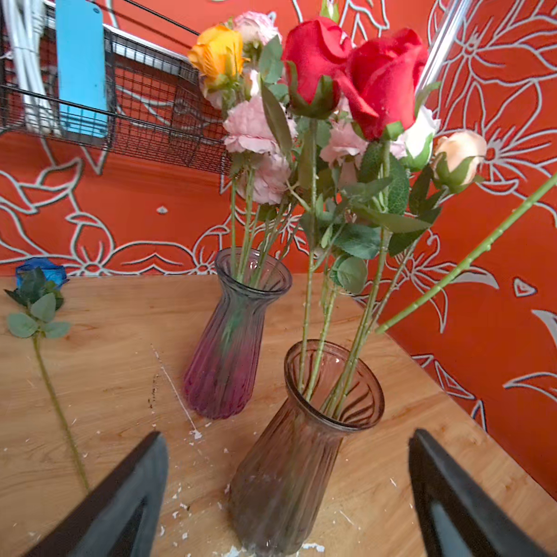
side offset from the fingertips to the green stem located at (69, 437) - left 25.4 cm
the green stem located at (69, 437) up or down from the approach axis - down
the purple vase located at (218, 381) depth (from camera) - 42.8 cm
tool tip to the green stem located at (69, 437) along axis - 18.3 cm
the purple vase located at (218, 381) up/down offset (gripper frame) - down 23.4 cm
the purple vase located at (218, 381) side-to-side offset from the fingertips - left 9.0 cm
